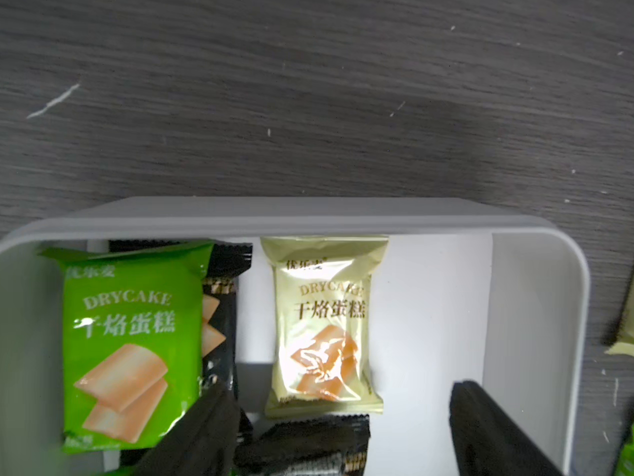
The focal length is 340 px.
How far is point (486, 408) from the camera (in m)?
0.08
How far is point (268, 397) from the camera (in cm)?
15.0
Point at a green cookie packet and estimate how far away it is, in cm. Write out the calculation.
Location: (133, 295)
Endpoints: (127, 252), (136, 448)
Size in pixels = sqrt((136 - 127)**2 + (448 - 252)**2) = 196 px
Actual size ~ 6.2 cm
Depth = focal length * actual size / size in pixels = 340 * 6.2 / 196 = 10.8 cm
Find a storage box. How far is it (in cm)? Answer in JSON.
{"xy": [479, 283], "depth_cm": 16.9}
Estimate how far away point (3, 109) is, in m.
0.13
